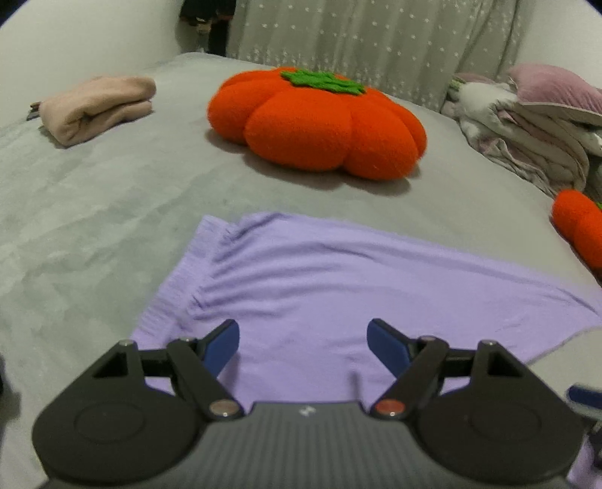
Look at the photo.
Taking depth into account, the folded pink garment at pixel (98, 107) and the grey bed sheet at pixel (94, 211) are 288 mm apart.
Taking depth into account, the point at (198, 369) and the point at (246, 32) are 2577 mm apart.
Taking depth into account, the point at (185, 119) and the point at (86, 152) are 199 mm apart.
Taking depth into account, the point at (115, 314) and the point at (87, 323) are 26 mm apart.
Measured from the camera, the farther of the grey bed sheet at pixel (94, 211) and the point at (246, 32) is the point at (246, 32).
The offset in depth of the folded pink garment at pixel (98, 107) relative to the point at (198, 369) is 271 mm.
Out of the point at (185, 119) and the point at (87, 323), the one further from the camera is the point at (185, 119).
